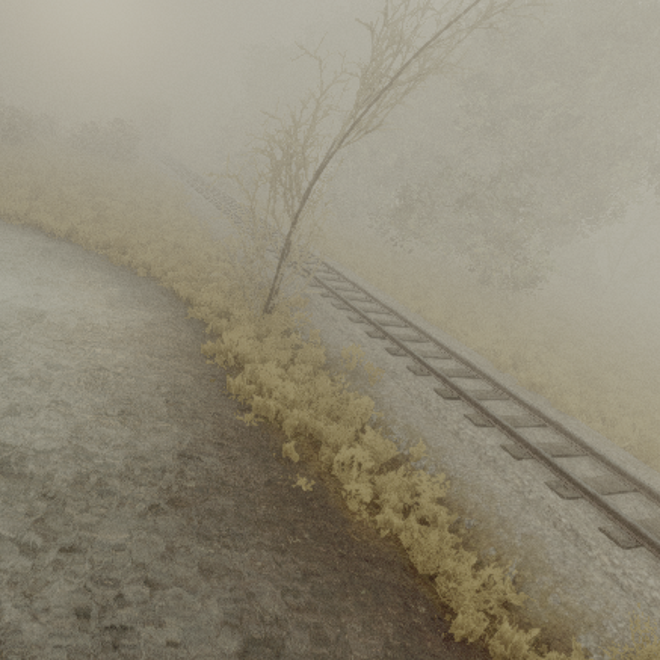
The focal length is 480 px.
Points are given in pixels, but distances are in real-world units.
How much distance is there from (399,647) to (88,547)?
12.4 ft

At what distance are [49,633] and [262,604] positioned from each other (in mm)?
2243

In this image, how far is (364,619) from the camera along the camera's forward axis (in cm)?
589

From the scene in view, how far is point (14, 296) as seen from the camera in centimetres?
1078

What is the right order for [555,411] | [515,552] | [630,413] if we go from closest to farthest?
[515,552]
[555,411]
[630,413]

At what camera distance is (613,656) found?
5.86 metres

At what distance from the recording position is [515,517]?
7.81m

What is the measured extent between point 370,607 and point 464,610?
117 cm

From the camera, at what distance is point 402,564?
690 cm

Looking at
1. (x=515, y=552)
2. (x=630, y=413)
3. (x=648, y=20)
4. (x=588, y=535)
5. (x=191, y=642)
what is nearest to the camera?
(x=191, y=642)

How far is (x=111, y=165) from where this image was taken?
31.9 m

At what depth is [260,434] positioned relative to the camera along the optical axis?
28.5 feet

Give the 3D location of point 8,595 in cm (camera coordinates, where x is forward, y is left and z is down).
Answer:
(470, 333, 275)

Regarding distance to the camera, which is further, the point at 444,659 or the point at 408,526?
the point at 408,526

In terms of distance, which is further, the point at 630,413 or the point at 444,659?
the point at 630,413

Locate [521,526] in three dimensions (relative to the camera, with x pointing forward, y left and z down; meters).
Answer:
(7.66, -2.78, 2.90)

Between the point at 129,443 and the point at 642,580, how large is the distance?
7493mm

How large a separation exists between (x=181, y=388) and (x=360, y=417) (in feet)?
11.7

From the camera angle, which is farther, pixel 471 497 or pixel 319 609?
pixel 471 497

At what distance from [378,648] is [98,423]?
515 cm

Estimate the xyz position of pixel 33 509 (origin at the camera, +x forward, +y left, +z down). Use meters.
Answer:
(5.71, 3.72, 2.25)

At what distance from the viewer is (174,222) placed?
20.8 metres
